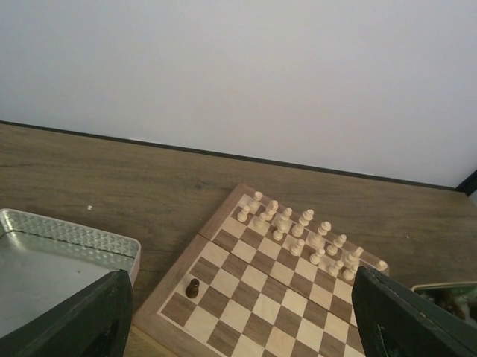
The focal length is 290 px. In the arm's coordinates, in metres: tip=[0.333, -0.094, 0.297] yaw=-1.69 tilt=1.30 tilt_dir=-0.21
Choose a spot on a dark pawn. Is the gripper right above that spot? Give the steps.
Dark pawn: at (192, 289)
Spot straight below the gripper: below the image
Gap right in the image ~ 0.010 m
Gap up in the image ~ 0.124 m
Image right, in the arm's axes = (cos(yaw), sin(yaw)) = (cos(-1.69), sin(-1.69)) = (-0.119, -0.993)
Image up, in the arm's axes = (-sin(yaw), cos(yaw)) = (0.993, -0.119)
Move = gap right * image right + gap up * image up = 0.010 * (-0.119, -0.993) + 0.124 * (0.993, -0.119) = (0.122, -0.025) m
Goal = tip + move = (0.333, -0.094) + (0.122, -0.025) = (0.455, -0.119) m
Distance to move = sqrt(0.122**2 + (-0.025)**2) = 0.125 m
Lined up (within 0.02 m)? 0.125 >= 0.02, so no
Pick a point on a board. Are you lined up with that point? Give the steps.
Board: at (264, 303)
Spot straight below the gripper: below the image
Gap right in the image ~ 0.105 m
Gap up in the image ~ 0.127 m
Image right, in the arm's axes = (cos(yaw), sin(yaw)) = (cos(-1.69), sin(-1.69)) = (-0.119, -0.993)
Image up, in the arm's axes = (-sin(yaw), cos(yaw)) = (0.993, -0.119)
Move = gap right * image right + gap up * image up = 0.105 * (-0.119, -0.993) + 0.127 * (0.993, -0.119) = (0.114, -0.119) m
Goal = tip + move = (0.333, -0.094) + (0.114, -0.119) = (0.447, -0.213) m
Distance to move = sqrt(0.114**2 + (-0.119)**2) = 0.165 m
Lined up (within 0.02 m)? 0.165 >= 0.02, so no
